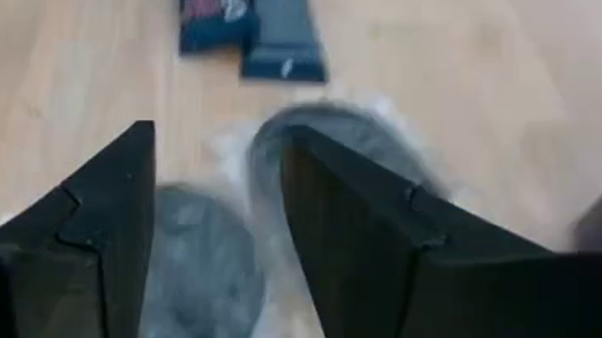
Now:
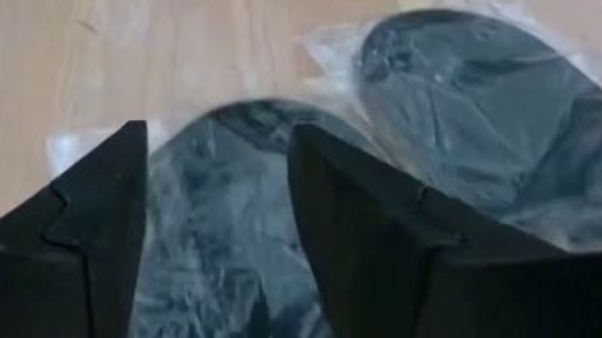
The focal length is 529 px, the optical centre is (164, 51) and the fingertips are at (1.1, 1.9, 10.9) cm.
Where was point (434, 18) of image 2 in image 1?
[318, 112]
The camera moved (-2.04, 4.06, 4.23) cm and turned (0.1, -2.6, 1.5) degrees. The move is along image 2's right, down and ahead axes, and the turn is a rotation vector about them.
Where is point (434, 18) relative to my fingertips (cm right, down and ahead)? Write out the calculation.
Match in image 1: (318, 112)
Lens distortion: small
Without the rotation = (318, 112) rotated by (-0.1, 2.6, -1.5) degrees = (346, 109)
Shift in y = 109 - 18 = 91 px
Pixels from centre = 109 - 51 = 58 px
Depth = (focal length * move down - pixels from centre * move ahead) / shift = (529 * 4.06 - 58 * 4.23) / 91 = (2147.74 - 245.34) / 91 = 1902.4 / 91 = 20.9 cm
Right of the camera = (x - centre x) * depth / focal length = (434 - 164) * 20.9 / 529 = 10.7 cm
Down from the camera = (y - centre y) * depth / focal length = (18 - 51) * 20.9 / 529 = -1.3 cm
From the fingertips = (right, down, depth) - fingertips = (10.7, -1.3, 20.9) - (1.1, 1.9, 10.9) = (9.6, -3.2, 10.0) cm
Between the fingers? no
